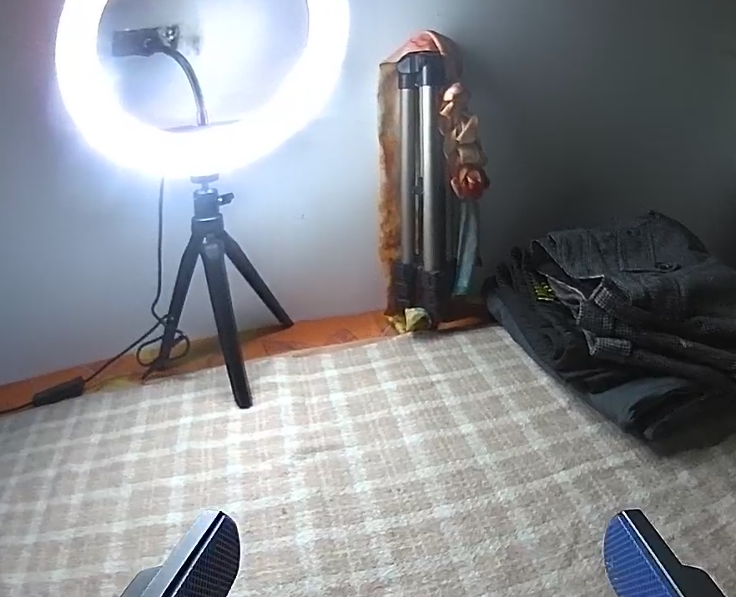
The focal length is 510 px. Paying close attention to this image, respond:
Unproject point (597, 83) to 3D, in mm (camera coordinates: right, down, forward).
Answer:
(271, -276, 549)

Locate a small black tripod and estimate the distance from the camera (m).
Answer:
(214,287), 0.466 m

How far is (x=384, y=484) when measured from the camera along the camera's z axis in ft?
1.14

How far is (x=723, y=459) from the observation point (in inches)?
12.78

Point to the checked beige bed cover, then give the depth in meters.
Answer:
(397, 488), 0.343 meters

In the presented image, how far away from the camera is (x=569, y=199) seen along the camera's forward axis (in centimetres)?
59.9

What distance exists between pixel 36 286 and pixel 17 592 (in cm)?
35.4

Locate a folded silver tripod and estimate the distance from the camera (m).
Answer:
(422, 188), 0.518 m

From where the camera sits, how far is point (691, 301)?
374mm

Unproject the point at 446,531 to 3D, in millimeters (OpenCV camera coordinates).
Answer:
(49, 150, 302)

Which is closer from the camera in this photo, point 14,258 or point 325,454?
point 325,454

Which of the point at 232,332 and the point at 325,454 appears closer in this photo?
the point at 325,454

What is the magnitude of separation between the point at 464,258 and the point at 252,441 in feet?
0.94

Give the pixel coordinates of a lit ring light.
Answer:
(203, 38)

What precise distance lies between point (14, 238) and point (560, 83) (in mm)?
649

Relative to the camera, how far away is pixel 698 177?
0.62 metres

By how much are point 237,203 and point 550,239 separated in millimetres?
341

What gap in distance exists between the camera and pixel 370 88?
1.677 feet

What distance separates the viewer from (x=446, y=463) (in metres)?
0.36

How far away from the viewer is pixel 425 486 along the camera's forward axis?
0.34 metres

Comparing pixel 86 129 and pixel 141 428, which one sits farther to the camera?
pixel 141 428
